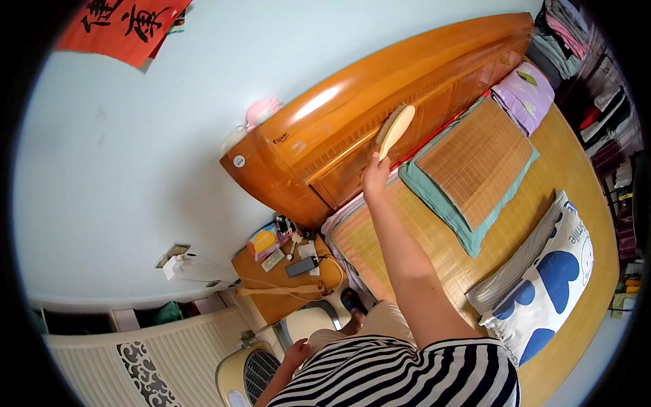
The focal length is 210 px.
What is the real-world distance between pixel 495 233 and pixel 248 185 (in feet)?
3.009

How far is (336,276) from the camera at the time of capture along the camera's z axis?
810 millimetres

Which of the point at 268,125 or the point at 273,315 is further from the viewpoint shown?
the point at 273,315

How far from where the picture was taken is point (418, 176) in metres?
0.721

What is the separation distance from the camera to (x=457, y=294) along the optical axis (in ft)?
2.188

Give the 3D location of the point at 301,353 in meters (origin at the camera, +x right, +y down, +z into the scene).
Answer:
(-0.091, 0.445, 0.508)

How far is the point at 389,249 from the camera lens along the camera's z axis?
1.291 ft

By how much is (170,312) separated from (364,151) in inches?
48.30

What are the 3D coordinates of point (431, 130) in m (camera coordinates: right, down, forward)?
(0.397, -0.296, 0.726)

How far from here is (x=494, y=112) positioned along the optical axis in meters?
0.680

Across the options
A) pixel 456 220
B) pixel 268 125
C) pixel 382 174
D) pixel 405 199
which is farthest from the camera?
pixel 405 199

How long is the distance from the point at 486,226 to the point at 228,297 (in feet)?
5.209

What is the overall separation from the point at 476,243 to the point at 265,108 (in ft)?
2.679

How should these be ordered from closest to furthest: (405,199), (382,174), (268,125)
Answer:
1. (268,125)
2. (382,174)
3. (405,199)

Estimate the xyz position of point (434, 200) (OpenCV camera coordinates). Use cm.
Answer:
(38.1, -1.6, 71.2)

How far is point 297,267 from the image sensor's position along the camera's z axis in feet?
2.635

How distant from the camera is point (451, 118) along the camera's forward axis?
0.744 metres

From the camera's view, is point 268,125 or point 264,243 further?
point 264,243

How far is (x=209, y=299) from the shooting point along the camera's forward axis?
3.809 feet

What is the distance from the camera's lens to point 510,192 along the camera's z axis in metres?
0.652

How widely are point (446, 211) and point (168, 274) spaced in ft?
3.368

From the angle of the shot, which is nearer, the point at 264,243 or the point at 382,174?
the point at 382,174

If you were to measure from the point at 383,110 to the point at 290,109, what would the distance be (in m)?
0.229
